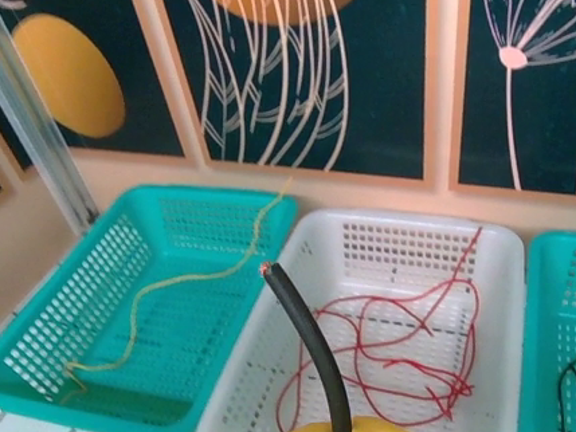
Input: How much distance separates the camera from the spot at pixel (114, 144) in cm? Use a full sentence.
Output: From where the picture was taken, the spot at pixel (114, 144) is about 83.7 cm away.
Input: Has the spot at pixel (219, 187) got more than 50 cm of space between it and the camera?
Output: Yes.
Input: How much distance separates the camera from the spot at pixel (185, 24) in cm? Use a full sentence.
Output: The distance between the camera and the spot at pixel (185, 24) comes out to 65.6 cm.
